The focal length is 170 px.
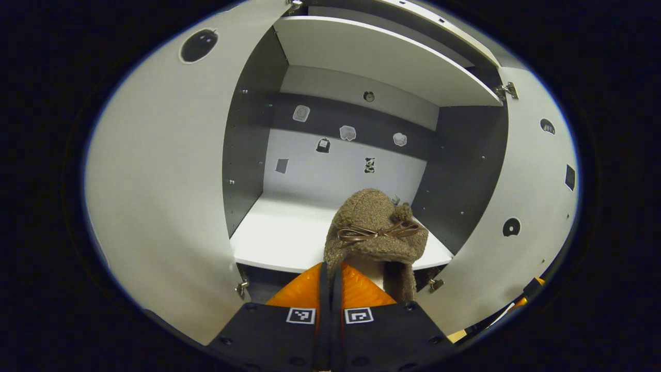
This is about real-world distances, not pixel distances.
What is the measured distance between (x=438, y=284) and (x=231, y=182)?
1.764 feet

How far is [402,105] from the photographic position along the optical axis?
41.0 cm

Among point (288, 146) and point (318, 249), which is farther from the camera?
point (288, 146)

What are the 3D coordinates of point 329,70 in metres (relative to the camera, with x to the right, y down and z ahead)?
(-0.002, -0.382, 0.355)

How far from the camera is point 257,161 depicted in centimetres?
37.3

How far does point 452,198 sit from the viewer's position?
360 millimetres

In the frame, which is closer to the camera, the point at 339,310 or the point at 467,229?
the point at 339,310

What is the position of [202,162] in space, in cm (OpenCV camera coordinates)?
(-12.3, -2.8, 12.3)

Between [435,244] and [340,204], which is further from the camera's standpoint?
[340,204]

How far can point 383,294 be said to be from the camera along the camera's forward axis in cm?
8.1

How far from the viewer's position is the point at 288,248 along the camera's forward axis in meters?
0.270

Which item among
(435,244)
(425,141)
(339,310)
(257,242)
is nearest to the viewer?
(339,310)

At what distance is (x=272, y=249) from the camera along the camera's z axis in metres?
0.257

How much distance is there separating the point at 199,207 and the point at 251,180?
23.3 centimetres

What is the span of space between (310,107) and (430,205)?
1.599 feet

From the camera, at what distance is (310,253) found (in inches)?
10.65

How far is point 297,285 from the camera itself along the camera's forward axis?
0.308 feet

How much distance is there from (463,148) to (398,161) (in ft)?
0.710

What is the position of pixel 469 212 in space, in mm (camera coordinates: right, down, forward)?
(337, 66, 288)

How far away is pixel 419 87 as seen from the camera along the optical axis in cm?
33.5

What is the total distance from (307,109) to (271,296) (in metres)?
0.564

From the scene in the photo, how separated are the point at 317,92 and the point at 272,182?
32.7 cm

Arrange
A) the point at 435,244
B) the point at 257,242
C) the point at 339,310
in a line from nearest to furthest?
1. the point at 339,310
2. the point at 257,242
3. the point at 435,244
